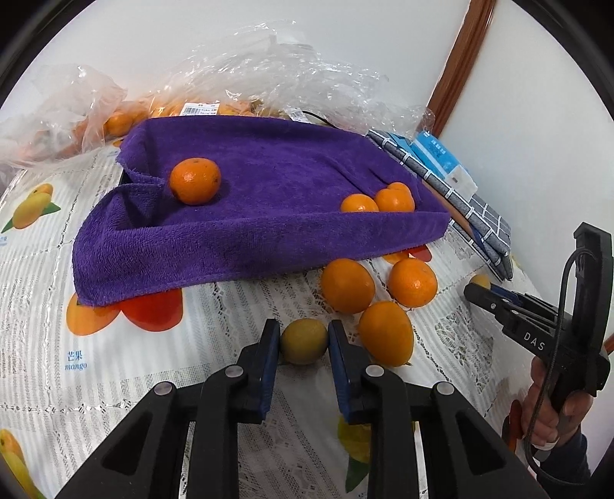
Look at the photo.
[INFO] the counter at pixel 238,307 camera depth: 0.133 m
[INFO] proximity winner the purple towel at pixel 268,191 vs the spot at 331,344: the spot at 331,344
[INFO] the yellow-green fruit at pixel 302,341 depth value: 0.106 m
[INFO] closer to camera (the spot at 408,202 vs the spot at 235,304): the spot at 235,304
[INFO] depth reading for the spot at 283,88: 0.327 m
